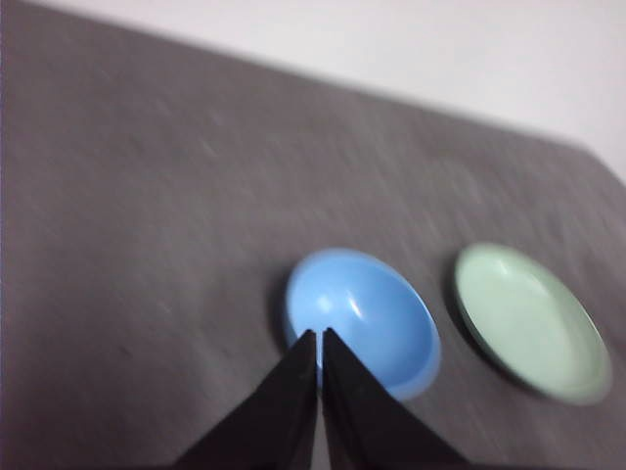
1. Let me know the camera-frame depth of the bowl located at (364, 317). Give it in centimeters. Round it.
I'd say 42 centimeters.
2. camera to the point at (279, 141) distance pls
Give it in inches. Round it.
23 inches.
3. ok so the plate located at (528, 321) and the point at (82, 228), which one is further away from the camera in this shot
Farther: the plate located at (528, 321)
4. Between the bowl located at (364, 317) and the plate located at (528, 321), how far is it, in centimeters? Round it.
approx 24 centimeters
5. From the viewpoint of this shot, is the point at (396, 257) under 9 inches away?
No
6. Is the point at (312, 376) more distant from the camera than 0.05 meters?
Yes
